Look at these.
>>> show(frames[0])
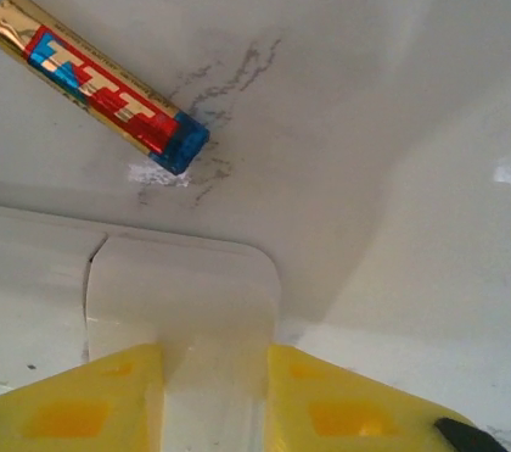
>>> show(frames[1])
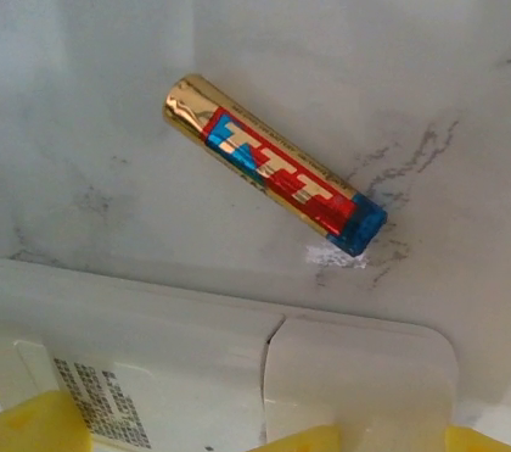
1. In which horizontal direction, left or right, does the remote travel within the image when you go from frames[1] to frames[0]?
Left
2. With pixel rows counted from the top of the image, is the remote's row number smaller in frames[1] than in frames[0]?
No
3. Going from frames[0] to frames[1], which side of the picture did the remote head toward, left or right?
Right
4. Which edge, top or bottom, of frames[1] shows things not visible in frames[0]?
Top
